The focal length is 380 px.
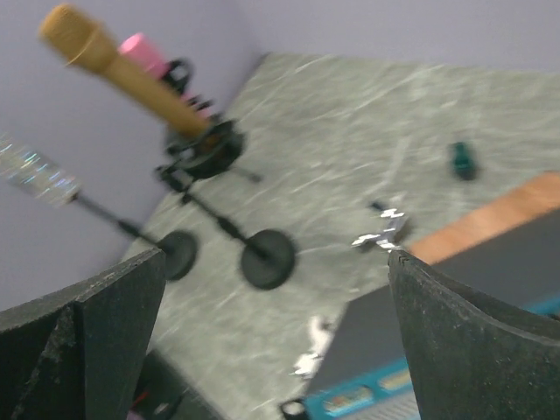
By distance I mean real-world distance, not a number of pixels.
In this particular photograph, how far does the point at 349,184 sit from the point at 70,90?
1.789 feet

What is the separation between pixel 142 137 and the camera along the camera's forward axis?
84.5 cm

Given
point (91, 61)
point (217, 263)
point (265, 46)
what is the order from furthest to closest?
point (265, 46)
point (217, 263)
point (91, 61)

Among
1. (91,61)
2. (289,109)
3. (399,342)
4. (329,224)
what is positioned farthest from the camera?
(289,109)

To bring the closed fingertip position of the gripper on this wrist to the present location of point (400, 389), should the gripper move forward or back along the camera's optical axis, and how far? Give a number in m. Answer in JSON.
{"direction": "forward", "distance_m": 0.079}

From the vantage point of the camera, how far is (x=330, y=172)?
2.261 ft

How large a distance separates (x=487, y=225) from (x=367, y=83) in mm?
385

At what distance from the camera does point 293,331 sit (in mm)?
577

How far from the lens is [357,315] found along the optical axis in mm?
417

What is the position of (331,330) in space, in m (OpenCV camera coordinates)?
(0.074, 0.174, 0.549)

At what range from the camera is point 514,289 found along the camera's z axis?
254 millimetres

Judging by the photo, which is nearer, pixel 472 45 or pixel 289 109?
pixel 472 45

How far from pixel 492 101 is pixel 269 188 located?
0.411m

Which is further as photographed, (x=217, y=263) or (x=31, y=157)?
(x=217, y=263)

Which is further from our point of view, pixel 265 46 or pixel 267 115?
pixel 265 46

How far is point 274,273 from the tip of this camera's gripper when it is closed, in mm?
486

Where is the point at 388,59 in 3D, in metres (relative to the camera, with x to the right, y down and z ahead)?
(0.220, -0.305, 0.757)

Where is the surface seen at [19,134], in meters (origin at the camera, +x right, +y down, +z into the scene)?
(-0.461, -0.134, 0.677)

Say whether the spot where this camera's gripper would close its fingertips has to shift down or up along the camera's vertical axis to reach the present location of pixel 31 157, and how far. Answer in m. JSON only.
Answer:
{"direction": "up", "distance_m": 0.087}

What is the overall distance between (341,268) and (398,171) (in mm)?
186

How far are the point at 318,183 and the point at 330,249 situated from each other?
137mm

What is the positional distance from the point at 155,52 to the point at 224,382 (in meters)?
0.505

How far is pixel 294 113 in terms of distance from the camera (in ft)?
2.664

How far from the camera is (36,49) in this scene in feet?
2.156

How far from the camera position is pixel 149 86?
38.9 cm

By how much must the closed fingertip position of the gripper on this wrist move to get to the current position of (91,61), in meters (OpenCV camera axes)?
(-0.168, -0.152, 0.194)

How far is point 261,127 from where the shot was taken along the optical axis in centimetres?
84.1
